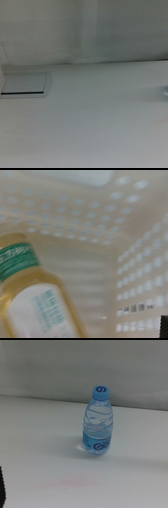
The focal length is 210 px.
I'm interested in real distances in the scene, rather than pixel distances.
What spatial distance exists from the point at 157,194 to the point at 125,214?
1.55 inches

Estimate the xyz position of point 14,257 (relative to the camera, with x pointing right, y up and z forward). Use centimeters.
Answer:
(-6.5, -0.3, 20.0)

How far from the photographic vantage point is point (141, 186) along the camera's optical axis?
18.4 centimetres

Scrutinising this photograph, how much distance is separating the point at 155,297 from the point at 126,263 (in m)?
0.063

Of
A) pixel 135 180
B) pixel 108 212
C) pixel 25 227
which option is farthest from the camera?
pixel 25 227

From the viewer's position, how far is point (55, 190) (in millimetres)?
191

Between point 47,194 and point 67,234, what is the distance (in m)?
0.066

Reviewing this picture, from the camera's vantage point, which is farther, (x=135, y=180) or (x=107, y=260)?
(x=107, y=260)

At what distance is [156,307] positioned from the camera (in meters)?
0.192

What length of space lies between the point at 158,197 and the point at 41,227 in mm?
132

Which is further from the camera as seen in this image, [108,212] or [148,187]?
[108,212]

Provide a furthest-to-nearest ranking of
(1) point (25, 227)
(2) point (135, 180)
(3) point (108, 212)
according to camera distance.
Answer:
1. (1) point (25, 227)
2. (3) point (108, 212)
3. (2) point (135, 180)

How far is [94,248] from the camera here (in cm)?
26.9

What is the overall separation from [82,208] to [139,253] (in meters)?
0.078

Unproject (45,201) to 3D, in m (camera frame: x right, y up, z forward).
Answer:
(-0.037, 0.052, 0.206)

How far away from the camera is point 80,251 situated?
0.273 metres

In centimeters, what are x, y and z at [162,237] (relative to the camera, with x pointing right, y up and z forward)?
(7.2, 1.5, 19.6)

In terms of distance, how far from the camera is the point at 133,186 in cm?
18.5

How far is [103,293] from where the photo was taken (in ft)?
0.872

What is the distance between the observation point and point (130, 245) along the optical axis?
0.244 metres

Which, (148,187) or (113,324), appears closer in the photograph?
(148,187)

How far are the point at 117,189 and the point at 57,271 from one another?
0.128m

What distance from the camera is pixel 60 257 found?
10.69 inches
